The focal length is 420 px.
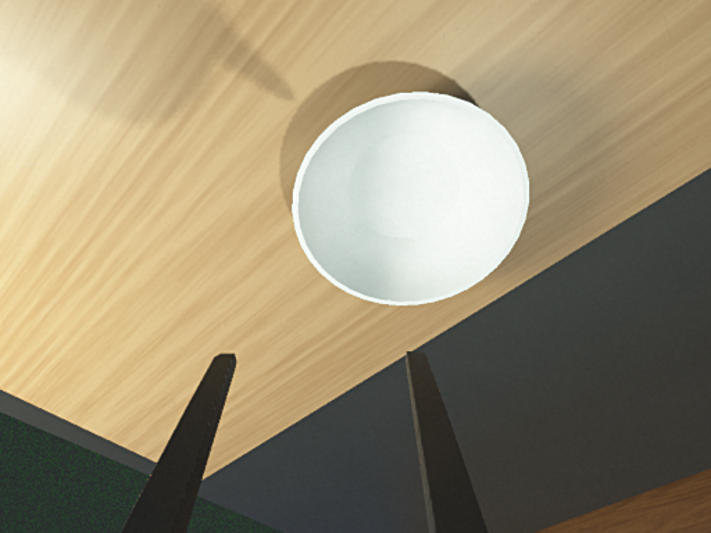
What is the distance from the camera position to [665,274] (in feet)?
0.987

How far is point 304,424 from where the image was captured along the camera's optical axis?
409 millimetres

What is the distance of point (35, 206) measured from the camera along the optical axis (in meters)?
0.277

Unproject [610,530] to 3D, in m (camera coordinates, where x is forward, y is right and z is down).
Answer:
(0.507, 0.310, 0.322)

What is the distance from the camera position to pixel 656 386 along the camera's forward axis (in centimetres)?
37.0

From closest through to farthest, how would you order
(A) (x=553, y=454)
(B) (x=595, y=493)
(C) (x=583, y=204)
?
1. (C) (x=583, y=204)
2. (A) (x=553, y=454)
3. (B) (x=595, y=493)

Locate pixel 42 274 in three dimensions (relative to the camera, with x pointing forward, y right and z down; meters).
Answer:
(0.309, -0.232, 0.006)

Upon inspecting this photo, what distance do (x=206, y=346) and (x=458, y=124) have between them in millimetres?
262

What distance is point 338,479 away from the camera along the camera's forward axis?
1.529 ft

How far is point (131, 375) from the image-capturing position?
371 millimetres

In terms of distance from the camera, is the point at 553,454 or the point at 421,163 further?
the point at 553,454

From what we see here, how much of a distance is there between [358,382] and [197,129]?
0.795ft

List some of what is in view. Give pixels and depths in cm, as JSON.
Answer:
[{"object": "bowl", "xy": [410, 199], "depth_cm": 26.5}]

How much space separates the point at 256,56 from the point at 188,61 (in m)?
0.037

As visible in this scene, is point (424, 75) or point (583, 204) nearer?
point (424, 75)

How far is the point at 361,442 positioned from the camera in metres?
0.425

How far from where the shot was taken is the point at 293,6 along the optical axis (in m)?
0.210

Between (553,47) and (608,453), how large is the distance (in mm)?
403
